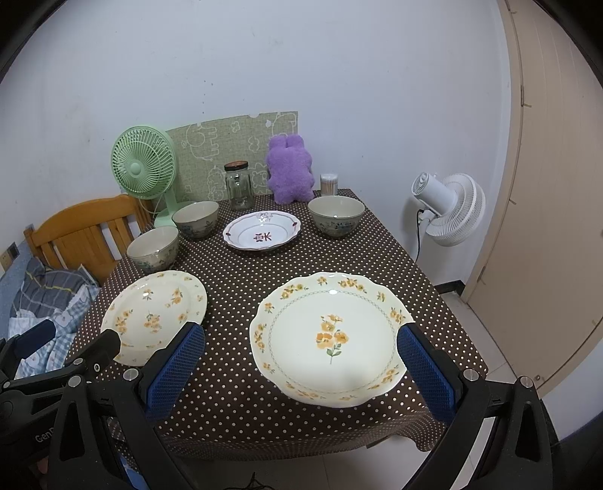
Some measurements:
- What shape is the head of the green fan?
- It is round, like a disc.
- I'm checking: the spot at pixel (342, 295) further than 28 cm from the camera? Yes or no?
- Yes.
- Say whether the scalloped plate seen at (330, 337) is located less than 70 cm from the camera that shot this. Yes or no?
- Yes.
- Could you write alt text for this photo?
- Floral plates, bowls and a purple bunny plush sit on a polka-dot tablecloth in front of robot grippers.
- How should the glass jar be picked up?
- Gently, gripping around its body
